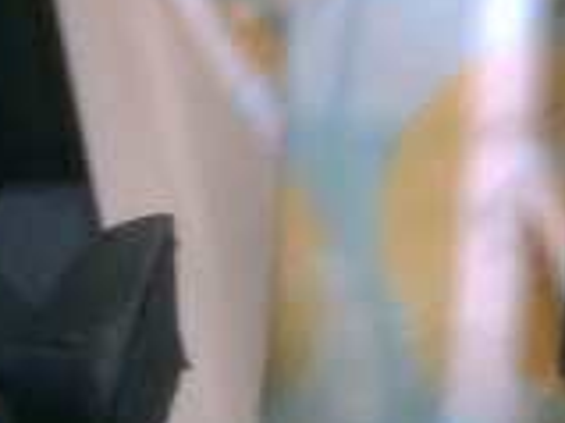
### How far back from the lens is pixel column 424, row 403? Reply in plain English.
The camera depth at pixel column 424, row 403 is 8.4cm.

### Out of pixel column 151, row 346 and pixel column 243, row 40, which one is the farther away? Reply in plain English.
Of pixel column 151, row 346 and pixel column 243, row 40, the more remote from the camera is pixel column 243, row 40.

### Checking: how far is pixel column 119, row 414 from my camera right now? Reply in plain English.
The z-distance from the camera to pixel column 119, row 414 is 7.2cm.

